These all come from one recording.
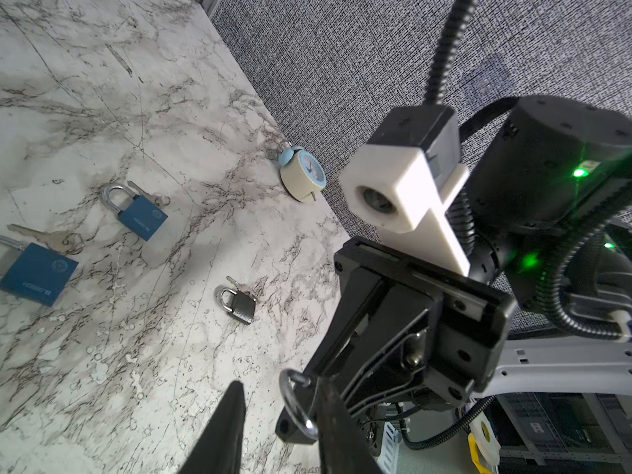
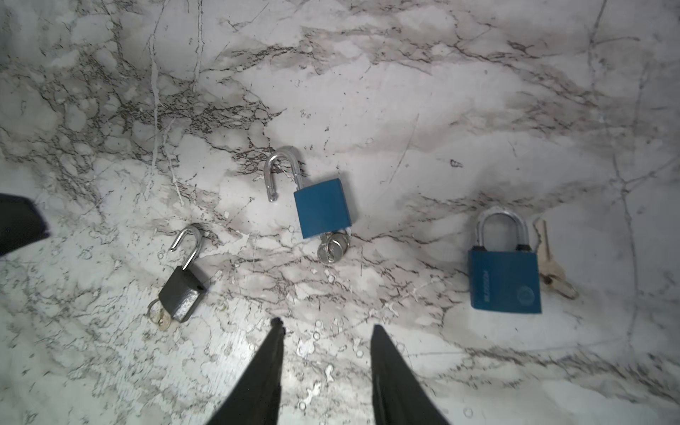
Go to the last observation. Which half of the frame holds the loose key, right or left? right
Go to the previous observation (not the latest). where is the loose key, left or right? left
